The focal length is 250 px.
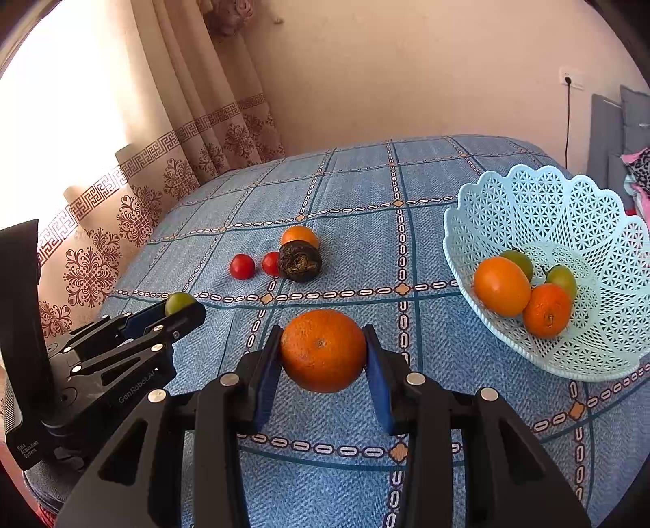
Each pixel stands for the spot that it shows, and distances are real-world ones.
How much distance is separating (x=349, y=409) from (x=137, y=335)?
0.17 metres

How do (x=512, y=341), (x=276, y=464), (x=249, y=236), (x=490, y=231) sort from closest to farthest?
(x=512, y=341) → (x=276, y=464) → (x=490, y=231) → (x=249, y=236)

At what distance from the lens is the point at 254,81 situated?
86.6 cm

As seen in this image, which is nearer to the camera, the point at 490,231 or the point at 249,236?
the point at 490,231

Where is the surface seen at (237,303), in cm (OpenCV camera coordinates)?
(-8.6, 3.6, 24.3)

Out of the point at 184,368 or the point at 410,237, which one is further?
the point at 410,237

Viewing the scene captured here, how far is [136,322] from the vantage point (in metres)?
0.15

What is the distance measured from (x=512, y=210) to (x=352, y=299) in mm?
186

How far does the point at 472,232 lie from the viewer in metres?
0.19

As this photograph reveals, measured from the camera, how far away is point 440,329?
16.6cm

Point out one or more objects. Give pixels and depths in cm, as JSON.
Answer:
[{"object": "orange", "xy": [323, 350], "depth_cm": 9.7}]

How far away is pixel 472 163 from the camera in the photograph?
1.024 feet

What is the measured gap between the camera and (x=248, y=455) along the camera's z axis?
13.4 cm

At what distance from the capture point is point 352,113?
968 mm

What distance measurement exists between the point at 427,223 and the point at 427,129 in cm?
96.5

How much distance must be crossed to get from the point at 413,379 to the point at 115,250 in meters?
0.67

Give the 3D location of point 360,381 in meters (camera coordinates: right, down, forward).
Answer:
(0.026, 0.078, 0.159)

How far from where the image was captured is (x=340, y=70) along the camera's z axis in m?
0.83
